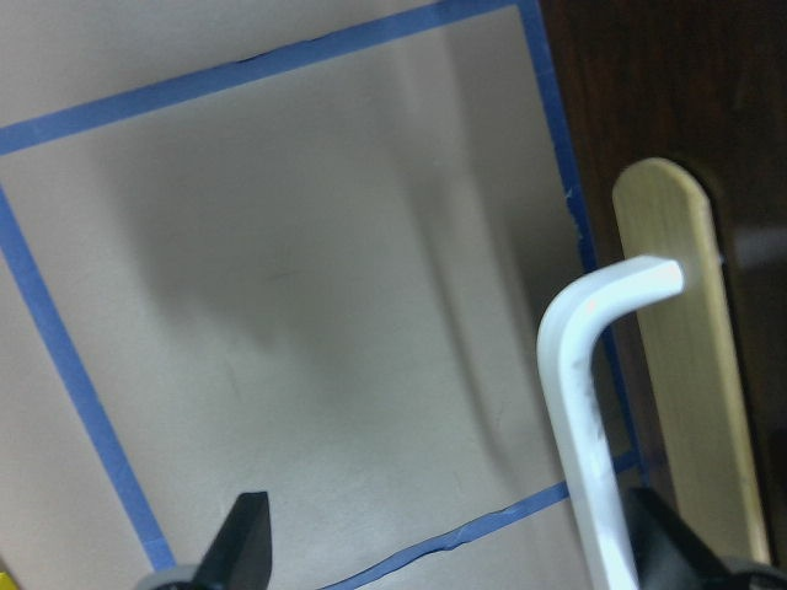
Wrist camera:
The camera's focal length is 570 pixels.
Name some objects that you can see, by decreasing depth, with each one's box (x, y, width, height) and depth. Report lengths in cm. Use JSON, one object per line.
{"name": "white plastic handle", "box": [537, 256, 147, 334], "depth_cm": 16.2}
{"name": "wooden strip", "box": [614, 159, 156, 403], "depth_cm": 15.7}
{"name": "dark wooden board", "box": [541, 0, 246, 564], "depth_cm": 14.2}

